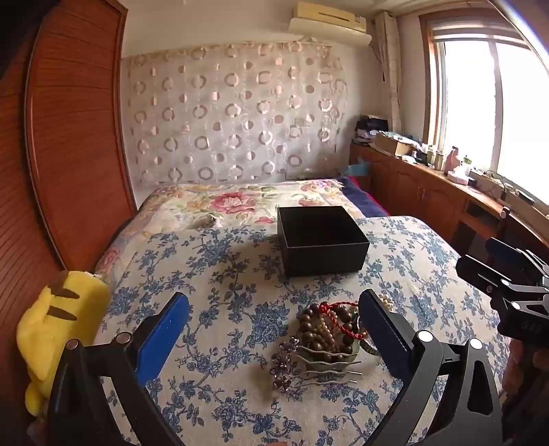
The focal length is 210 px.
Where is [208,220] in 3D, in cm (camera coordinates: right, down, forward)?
(-31.5, -6.4, 97.4)

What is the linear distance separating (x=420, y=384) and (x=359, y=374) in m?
0.185

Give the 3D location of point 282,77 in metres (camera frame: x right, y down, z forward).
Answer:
(0.086, -1.547, 1.669)

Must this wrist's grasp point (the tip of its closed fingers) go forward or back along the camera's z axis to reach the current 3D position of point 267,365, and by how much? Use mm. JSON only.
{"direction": "forward", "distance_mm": 67}

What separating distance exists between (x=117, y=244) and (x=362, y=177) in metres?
1.994

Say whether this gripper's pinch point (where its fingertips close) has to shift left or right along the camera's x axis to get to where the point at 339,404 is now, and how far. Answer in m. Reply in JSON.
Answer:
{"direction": "right", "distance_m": 0.066}

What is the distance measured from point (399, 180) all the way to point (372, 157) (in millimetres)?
441

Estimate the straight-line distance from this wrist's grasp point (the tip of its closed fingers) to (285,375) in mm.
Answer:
121

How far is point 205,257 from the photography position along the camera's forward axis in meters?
0.355

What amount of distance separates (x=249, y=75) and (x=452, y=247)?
2263 mm

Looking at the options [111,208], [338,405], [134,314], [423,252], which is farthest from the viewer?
[111,208]

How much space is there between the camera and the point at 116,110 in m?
0.810

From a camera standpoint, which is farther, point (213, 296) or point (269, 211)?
point (269, 211)

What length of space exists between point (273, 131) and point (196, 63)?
43.19 inches

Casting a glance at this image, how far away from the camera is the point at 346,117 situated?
6.483ft

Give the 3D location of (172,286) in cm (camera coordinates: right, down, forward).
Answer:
(-15.6, 8.3, 29.2)

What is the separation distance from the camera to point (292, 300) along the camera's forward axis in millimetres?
280

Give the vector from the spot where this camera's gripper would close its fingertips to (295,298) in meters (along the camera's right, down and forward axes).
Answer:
(0.029, 0.055, 0.150)

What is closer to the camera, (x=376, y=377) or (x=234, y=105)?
(x=376, y=377)

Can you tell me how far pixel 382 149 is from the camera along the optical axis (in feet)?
5.529

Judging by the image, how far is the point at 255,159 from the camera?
2089mm

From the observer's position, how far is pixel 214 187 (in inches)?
55.67

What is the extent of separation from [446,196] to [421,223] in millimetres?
1005

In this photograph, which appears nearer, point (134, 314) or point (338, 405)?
point (338, 405)

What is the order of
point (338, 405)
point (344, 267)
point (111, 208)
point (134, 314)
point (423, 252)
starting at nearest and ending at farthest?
point (338, 405) → point (134, 314) → point (344, 267) → point (423, 252) → point (111, 208)

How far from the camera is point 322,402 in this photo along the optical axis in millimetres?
157

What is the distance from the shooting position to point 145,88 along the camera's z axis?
1431 mm
